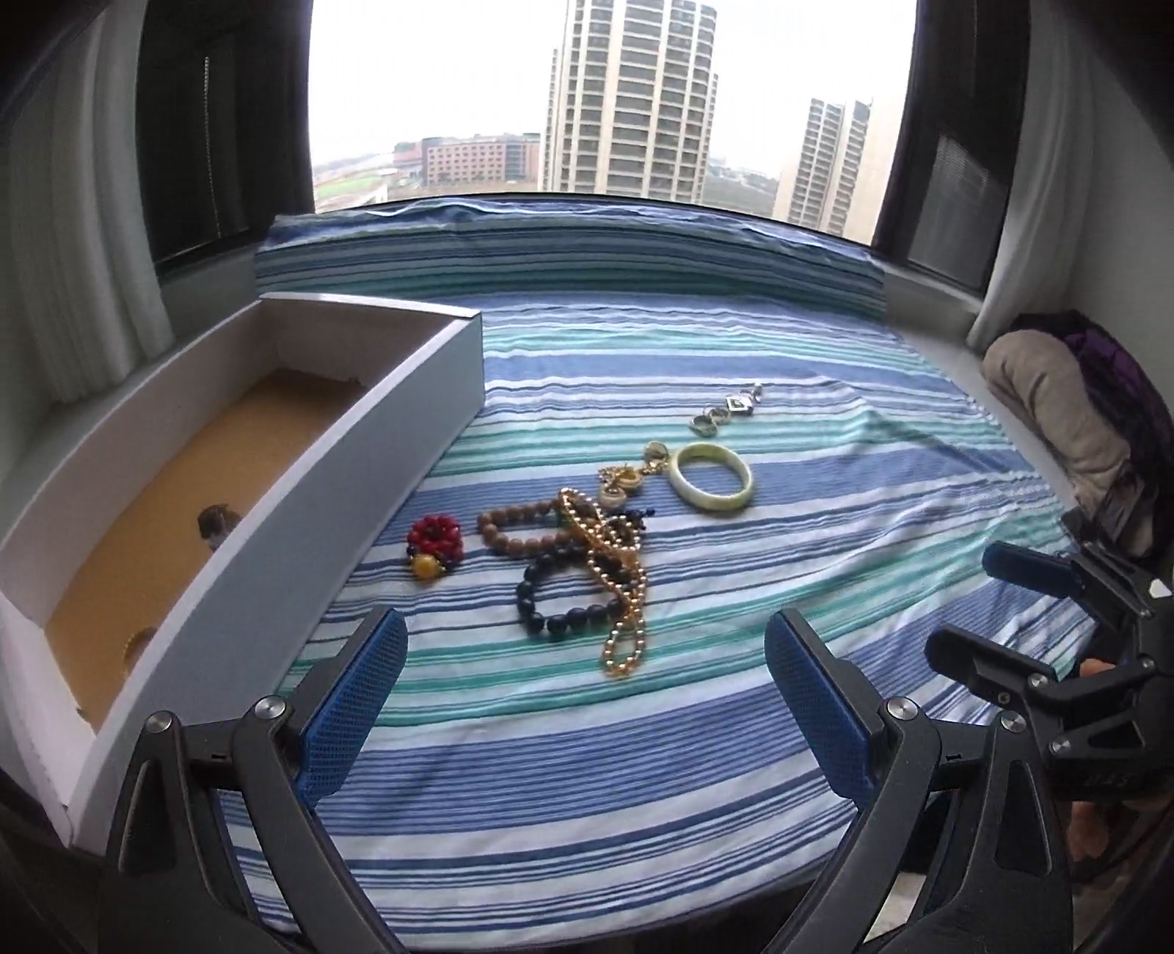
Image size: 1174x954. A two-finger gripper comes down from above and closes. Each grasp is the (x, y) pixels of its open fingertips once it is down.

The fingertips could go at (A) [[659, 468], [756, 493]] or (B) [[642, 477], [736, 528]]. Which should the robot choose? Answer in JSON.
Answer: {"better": "A", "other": "slips"}

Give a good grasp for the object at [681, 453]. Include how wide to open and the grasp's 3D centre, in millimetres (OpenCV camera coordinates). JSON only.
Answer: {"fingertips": [[662, 459], [756, 497]], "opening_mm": 90, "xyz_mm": [110, -7, 384]}

